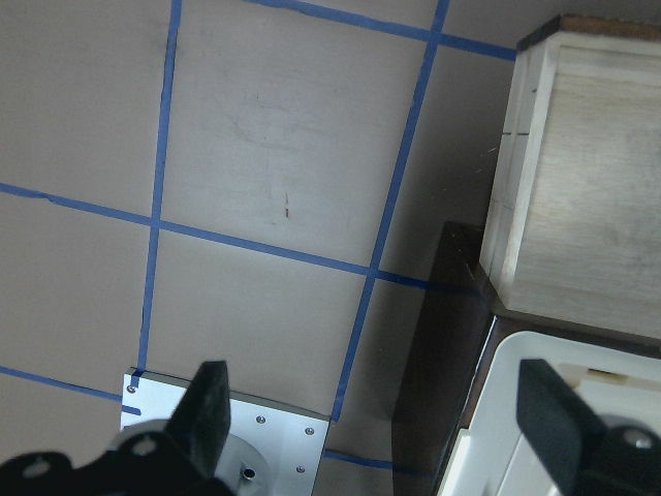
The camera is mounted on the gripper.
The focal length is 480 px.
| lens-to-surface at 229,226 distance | 0.510 metres |
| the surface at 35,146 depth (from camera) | 0.498 metres |
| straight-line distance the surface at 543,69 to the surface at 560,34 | 0.022 metres |
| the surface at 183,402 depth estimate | 0.118 metres |
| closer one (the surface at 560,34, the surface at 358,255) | The surface at 560,34 |
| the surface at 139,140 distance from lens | 0.487 metres |
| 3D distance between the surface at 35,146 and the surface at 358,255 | 0.354 metres |
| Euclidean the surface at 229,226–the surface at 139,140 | 0.124 metres |
